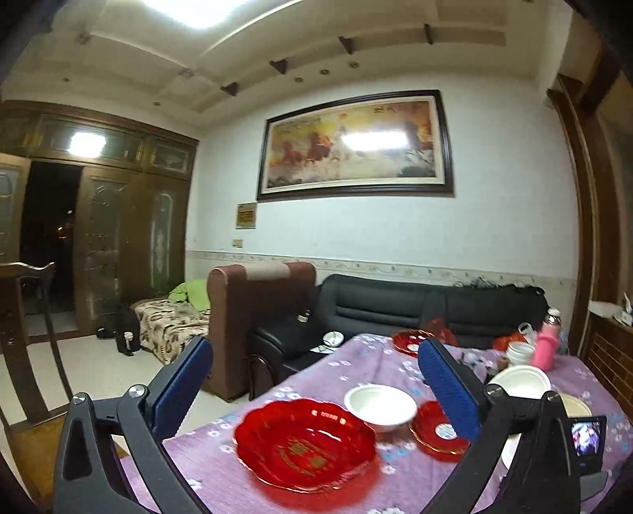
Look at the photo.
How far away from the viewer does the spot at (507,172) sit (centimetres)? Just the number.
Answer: 135
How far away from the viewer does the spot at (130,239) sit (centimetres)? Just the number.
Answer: 234
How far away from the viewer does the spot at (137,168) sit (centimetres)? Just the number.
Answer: 226
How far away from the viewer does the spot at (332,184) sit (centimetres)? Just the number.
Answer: 208
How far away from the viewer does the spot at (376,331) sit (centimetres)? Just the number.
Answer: 156
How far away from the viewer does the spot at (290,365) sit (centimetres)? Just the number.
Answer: 132
